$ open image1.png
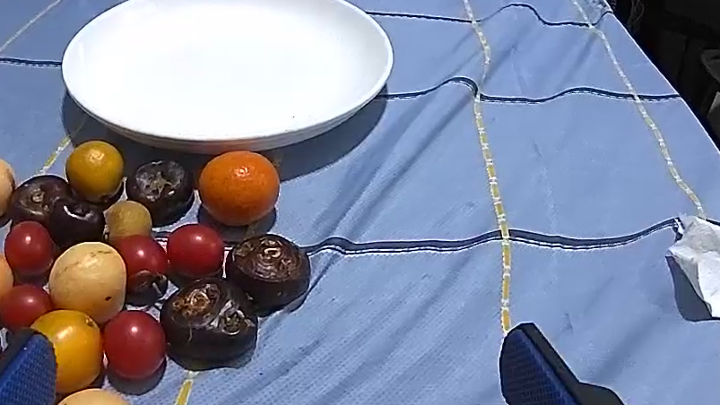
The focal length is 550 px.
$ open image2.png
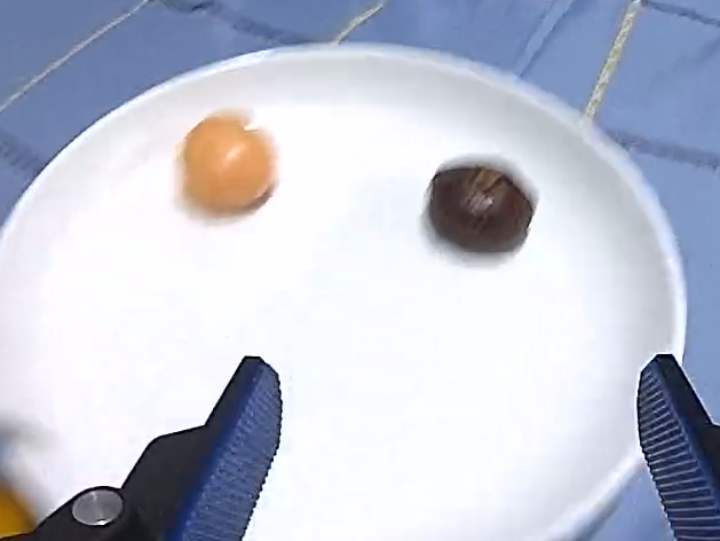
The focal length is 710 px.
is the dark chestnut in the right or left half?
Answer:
right
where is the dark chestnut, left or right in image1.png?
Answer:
left
